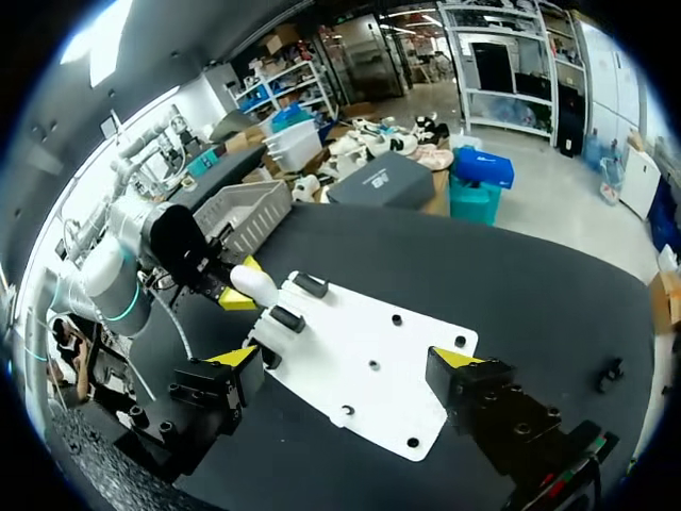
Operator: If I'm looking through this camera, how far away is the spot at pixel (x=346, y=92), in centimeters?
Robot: 276.9 centimeters.
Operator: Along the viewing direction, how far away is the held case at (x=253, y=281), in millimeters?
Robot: Its depth is about 207 millimeters.
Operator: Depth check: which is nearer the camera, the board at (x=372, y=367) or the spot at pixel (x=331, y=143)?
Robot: The board at (x=372, y=367) is closer.
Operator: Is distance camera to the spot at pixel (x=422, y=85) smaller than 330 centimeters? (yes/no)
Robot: No
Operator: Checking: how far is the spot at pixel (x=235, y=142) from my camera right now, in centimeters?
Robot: Its depth is about 191.0 centimeters.
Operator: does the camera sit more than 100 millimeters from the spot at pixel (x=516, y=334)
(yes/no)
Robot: Yes
